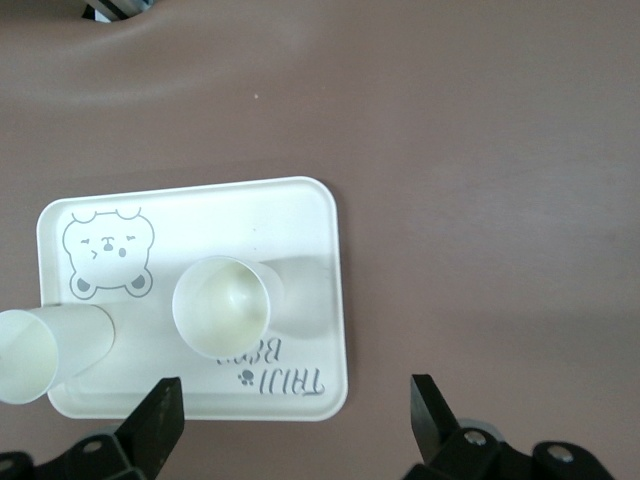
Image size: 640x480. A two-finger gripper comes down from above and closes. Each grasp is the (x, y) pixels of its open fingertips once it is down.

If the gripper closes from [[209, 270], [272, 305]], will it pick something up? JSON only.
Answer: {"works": false, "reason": "too_narrow"}

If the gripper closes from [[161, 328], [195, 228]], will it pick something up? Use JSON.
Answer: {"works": false, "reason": "slips"}

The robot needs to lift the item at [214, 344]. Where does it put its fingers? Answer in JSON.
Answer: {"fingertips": [[211, 250], [250, 354]]}

